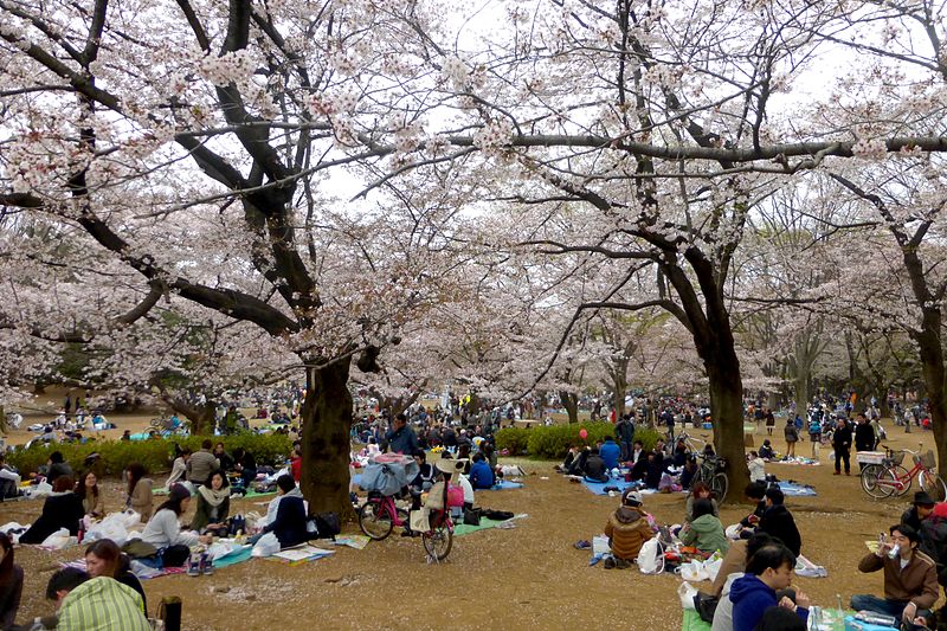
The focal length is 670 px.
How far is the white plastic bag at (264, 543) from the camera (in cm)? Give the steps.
Edges: (252, 548), (281, 548)
Physical size ≈ 34.5 cm
Apparent size = 281 − 252 = 29 px
Distance = focal length × physical size ÷ apparent size = 670 × 34.5 ÷ 29 = 797.1 cm
